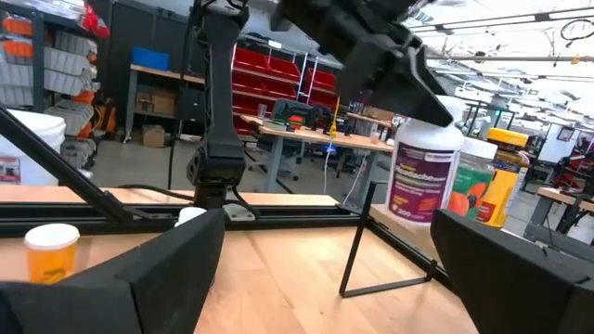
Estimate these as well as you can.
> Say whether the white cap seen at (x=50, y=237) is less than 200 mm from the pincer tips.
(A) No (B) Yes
A
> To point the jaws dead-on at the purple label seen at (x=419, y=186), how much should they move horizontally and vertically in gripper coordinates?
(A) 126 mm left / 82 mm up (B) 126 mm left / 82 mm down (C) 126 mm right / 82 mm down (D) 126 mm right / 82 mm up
C
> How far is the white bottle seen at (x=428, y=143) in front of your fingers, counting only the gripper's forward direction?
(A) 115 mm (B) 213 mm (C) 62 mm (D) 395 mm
B
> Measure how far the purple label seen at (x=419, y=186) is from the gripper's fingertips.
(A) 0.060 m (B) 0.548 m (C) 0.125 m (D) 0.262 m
D
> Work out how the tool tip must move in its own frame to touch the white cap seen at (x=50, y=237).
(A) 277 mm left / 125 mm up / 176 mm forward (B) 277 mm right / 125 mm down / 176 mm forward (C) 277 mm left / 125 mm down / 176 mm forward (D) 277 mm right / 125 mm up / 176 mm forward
C
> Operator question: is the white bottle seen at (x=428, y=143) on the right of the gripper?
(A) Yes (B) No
A
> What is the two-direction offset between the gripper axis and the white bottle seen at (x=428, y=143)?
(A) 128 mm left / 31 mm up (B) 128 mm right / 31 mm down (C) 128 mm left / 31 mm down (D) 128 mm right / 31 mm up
B
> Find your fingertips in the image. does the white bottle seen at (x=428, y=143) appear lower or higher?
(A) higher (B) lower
A
